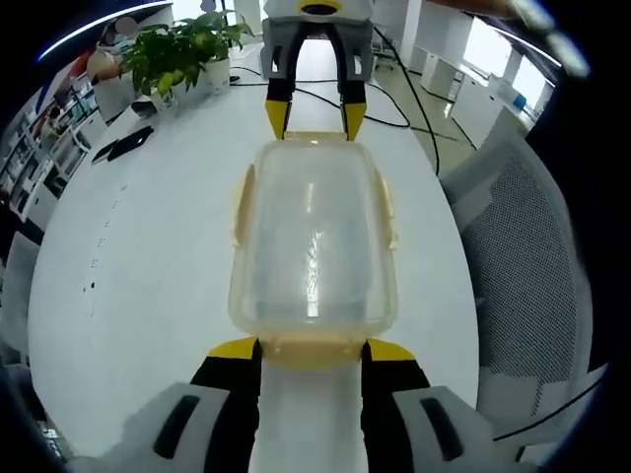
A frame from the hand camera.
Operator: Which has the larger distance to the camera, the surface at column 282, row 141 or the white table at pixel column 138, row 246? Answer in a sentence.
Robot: Checking the surface at column 282, row 141 against the white table at pixel column 138, row 246, the farther from the camera turns out to be the white table at pixel column 138, row 246.
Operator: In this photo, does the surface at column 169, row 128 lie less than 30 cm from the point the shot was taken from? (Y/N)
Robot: N
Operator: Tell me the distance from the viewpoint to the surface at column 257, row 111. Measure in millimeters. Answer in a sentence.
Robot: The range from the camera to the surface at column 257, row 111 is 377 mm.
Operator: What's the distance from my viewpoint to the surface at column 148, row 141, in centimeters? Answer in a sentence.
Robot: The depth of the surface at column 148, row 141 is 35.8 cm.
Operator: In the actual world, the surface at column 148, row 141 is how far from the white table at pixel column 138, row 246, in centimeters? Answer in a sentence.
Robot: From the surface at column 148, row 141 to the white table at pixel column 138, row 246 it is 33.5 cm.
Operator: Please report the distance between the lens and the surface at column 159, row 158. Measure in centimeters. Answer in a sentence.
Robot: The surface at column 159, row 158 lies at roughly 31.9 cm from the camera.
